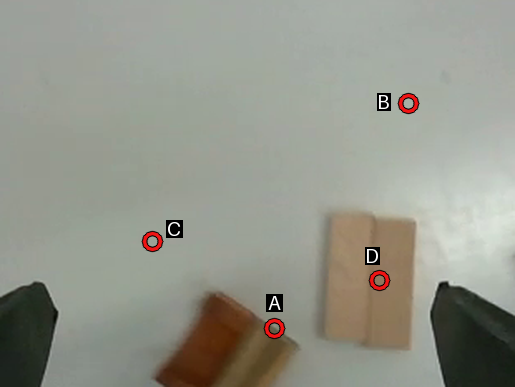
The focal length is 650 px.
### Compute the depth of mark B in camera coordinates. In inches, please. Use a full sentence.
Mark B sits 15.7 in from the camera.

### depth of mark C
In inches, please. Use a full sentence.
The picture puts mark C at a depth of 16.0 in.

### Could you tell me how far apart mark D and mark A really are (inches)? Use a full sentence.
Measured in 3D, the distance from mark D to mark A is 2.7 in.

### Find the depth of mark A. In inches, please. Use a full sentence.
In this image, the depth of mark A is roughly 15.4 in.

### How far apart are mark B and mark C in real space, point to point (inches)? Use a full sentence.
The vector from mark B to mark C has a length of 7.1 in.

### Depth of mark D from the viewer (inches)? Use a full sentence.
The picture puts mark D at a depth of 15.0 in.

